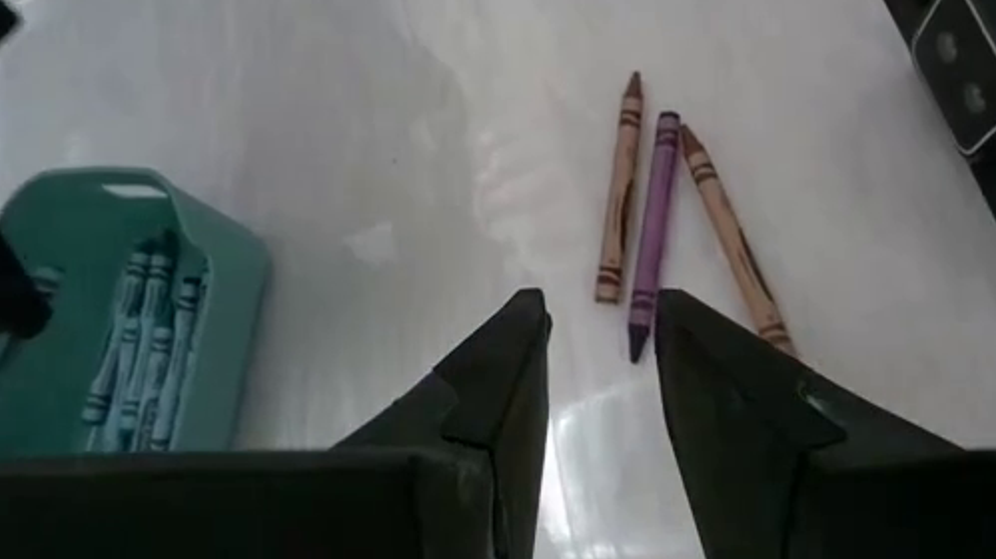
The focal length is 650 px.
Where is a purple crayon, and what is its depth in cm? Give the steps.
Location: (669, 122)
Endpoints: (634, 362), (671, 113)
Size in pixels = √((671 − 634)² + (362 − 113)²) = 252 px
Physical size ≈ 9.4 cm
Distance = focal length × physical size / size in pixels = 650 × 9.4 / 252 = 24.2 cm
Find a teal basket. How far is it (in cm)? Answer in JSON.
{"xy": [84, 212], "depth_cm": 28.7}
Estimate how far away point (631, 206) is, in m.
0.248
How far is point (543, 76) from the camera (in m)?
0.282
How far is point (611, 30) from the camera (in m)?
0.278
